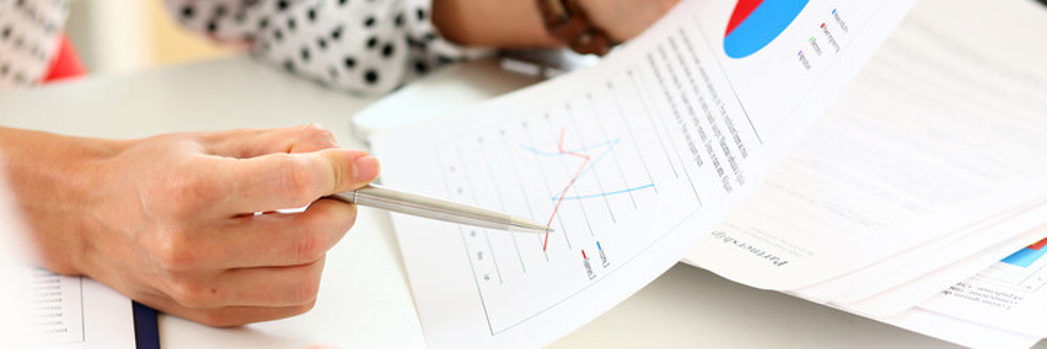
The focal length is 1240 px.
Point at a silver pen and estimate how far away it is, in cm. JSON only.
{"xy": [439, 208], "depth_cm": 47.3}
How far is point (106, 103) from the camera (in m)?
0.662
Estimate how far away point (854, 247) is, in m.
0.493
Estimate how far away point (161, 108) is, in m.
0.660
